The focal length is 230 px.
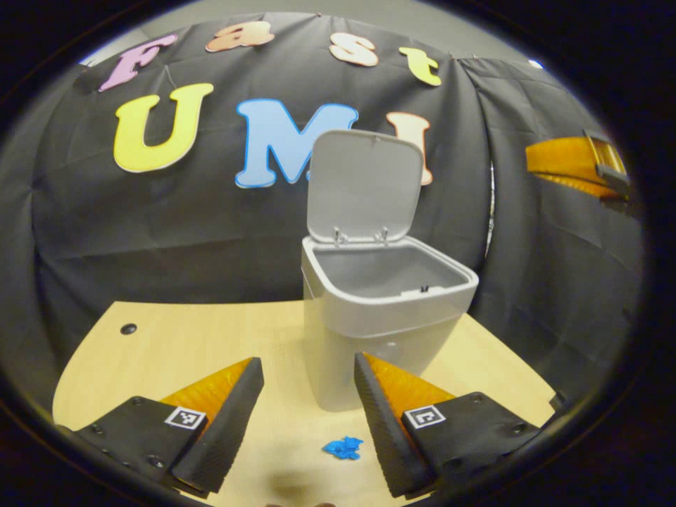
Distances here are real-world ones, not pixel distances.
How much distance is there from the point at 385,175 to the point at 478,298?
0.739 m

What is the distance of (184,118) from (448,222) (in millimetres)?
1041

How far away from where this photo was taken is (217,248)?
63.5 cm

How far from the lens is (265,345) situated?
46.2cm

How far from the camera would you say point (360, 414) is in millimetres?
295

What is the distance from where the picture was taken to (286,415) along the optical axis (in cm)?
28.2

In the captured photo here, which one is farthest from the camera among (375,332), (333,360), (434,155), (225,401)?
(434,155)

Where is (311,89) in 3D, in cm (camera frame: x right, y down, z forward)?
(-6.3, -65.6, 59.0)

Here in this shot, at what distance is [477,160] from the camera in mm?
764

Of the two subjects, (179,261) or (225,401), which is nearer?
(225,401)

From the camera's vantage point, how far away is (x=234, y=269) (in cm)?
67.3

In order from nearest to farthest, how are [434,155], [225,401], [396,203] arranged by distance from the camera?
[225,401] < [396,203] < [434,155]

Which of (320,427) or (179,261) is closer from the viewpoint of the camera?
(320,427)

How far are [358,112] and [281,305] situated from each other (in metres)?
0.802

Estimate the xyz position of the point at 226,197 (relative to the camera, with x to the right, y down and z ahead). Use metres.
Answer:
(-0.333, -0.197, 0.605)

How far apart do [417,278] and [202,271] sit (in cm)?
63.1

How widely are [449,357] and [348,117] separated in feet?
2.870

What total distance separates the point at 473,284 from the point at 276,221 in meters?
0.590

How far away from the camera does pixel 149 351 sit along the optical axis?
0.353m

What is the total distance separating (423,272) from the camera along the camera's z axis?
1.236 ft

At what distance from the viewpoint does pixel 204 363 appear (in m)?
0.367

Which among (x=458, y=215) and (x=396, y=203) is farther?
(x=458, y=215)

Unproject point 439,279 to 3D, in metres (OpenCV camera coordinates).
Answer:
(0.162, 0.046, 0.329)
